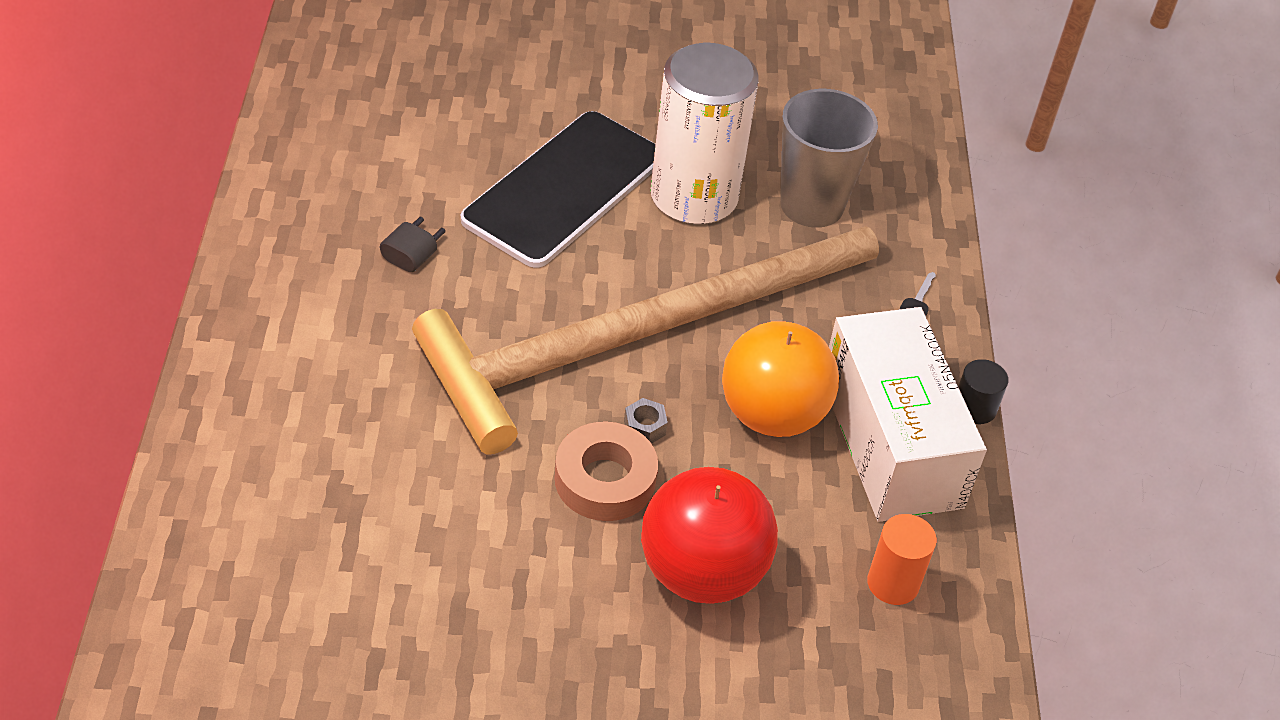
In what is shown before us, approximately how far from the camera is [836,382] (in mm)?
1086

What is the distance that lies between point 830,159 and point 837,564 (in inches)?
11.82

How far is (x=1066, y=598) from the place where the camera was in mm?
1846

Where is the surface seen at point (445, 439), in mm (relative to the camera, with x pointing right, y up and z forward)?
(-126, -51, 1090)

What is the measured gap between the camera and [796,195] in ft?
4.02

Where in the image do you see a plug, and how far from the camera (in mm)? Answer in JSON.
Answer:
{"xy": [409, 245], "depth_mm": 1175}

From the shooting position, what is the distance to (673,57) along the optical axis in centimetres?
117.2

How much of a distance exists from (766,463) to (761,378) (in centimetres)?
6.4

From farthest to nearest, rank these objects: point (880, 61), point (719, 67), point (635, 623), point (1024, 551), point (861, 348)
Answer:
1. point (1024, 551)
2. point (880, 61)
3. point (719, 67)
4. point (861, 348)
5. point (635, 623)

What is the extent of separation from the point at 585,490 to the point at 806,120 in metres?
0.35

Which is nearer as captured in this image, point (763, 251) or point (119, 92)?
point (763, 251)

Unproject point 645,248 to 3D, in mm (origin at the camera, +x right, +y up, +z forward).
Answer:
(4, 81, 1219)

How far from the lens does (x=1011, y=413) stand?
2015 mm

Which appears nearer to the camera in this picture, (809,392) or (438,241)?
(809,392)

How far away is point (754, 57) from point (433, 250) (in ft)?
1.14

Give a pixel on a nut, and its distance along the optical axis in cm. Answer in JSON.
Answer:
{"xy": [650, 413], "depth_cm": 111.0}

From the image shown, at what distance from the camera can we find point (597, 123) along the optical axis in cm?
129.2

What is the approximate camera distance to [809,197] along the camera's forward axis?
1.22 meters

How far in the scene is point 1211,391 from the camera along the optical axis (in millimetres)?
2064
